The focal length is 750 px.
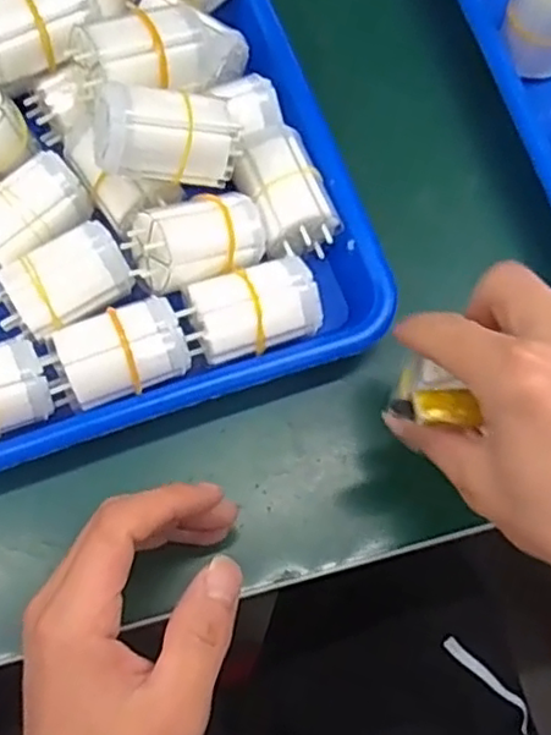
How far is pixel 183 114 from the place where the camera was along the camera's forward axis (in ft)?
1.09

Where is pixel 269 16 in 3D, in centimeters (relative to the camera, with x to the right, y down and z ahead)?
(-0.5, -18.8, 42.2)

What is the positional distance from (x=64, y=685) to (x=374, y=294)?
0.717 feet

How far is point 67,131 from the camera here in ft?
1.24

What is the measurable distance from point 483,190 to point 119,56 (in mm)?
200

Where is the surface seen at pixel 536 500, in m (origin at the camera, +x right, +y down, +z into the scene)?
(0.087, 0.045, 0.254)

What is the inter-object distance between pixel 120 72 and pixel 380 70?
0.17 meters

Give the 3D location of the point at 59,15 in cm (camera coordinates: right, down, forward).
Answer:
(-10.2, -16.3, 35.9)

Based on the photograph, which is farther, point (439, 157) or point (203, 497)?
point (439, 157)

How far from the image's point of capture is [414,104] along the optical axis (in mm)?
435

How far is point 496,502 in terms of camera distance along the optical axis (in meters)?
0.27

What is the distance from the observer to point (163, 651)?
0.27m

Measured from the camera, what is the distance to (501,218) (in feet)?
1.36

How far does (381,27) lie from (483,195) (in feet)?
0.39

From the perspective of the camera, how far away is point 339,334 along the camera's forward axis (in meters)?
0.36

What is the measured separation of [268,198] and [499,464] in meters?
0.17

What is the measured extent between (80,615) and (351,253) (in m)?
0.21

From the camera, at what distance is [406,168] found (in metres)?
0.42

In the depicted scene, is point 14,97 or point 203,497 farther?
point 14,97

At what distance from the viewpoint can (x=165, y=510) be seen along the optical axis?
0.28m
